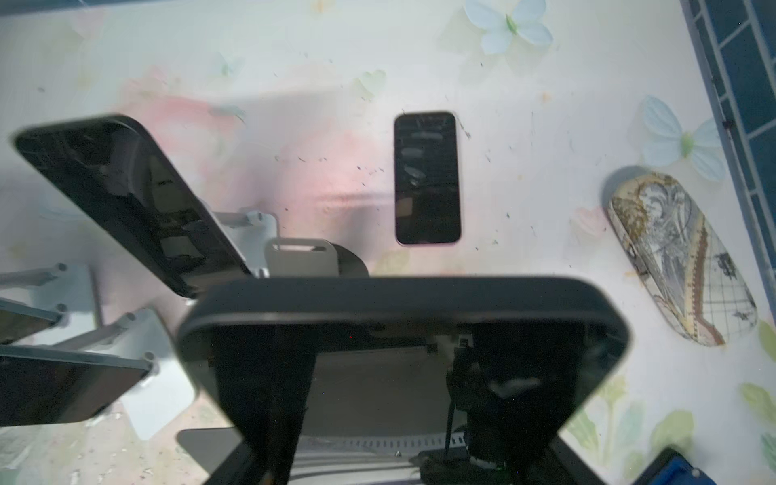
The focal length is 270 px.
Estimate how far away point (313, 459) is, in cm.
7.3
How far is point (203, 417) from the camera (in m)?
0.275
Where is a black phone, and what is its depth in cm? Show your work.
Pixel: (424, 132)
Edges: (424, 112), (429, 243)
Apparent size = sqrt((429 - 424)^2 + (243 - 112)^2) = 131 px
Real size ≈ 14.5 cm
Depth = focal length * real size / apparent size = 270 * 14.5 / 131 = 29.9 cm
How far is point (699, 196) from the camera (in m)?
0.295
